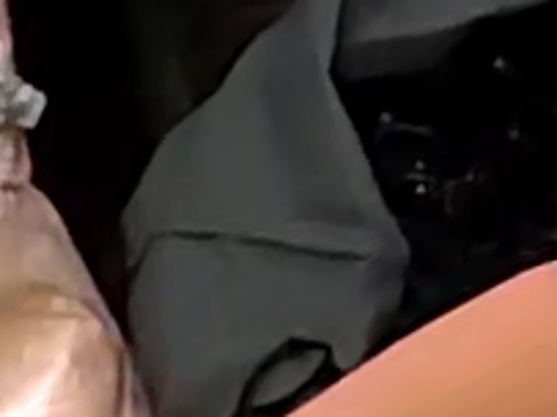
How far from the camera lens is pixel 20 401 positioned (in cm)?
55.9

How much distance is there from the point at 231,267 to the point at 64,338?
350 millimetres

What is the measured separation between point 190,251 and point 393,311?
124 mm

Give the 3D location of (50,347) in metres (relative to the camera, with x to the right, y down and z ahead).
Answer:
(-0.084, 0.051, 0.580)

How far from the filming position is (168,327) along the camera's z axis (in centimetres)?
91.0

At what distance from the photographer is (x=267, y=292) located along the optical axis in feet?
3.018

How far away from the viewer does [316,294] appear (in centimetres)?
91.9

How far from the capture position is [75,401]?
567mm

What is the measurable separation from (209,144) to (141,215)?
6.7cm

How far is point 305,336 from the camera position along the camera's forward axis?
2.975ft

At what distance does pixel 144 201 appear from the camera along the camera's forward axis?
3.261 feet

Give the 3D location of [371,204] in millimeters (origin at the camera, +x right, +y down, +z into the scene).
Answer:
(54, -2, 945)

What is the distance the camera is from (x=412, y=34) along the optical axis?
1.041 metres

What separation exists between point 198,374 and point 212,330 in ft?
0.095

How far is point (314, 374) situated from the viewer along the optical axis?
892mm

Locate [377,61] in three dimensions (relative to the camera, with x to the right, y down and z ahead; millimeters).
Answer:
(63, -94, 1033)

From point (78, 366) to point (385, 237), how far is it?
1.266 feet
